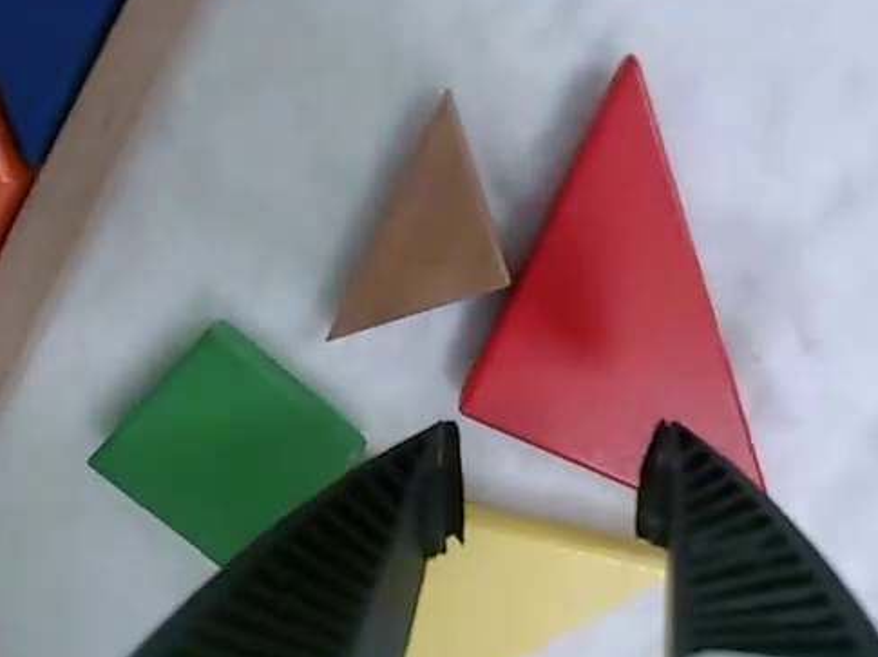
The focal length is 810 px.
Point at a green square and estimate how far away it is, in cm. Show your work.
Location: (230, 437)
Opposite edges: (170, 527), (294, 373)
Apparent span = √((294 - 170)² + (527 - 373)²) = 198 px
True span ≈ 3.5 cm
Distance = focal length × true span / apparent span = 810 × 3.5 / 198 = 14.3 cm
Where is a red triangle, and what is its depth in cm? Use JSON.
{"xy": [609, 310], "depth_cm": 13.9}
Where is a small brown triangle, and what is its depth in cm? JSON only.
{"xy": [424, 236], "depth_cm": 13.5}
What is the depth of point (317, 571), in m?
0.10
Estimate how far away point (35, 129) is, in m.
0.13
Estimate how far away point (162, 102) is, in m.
0.14
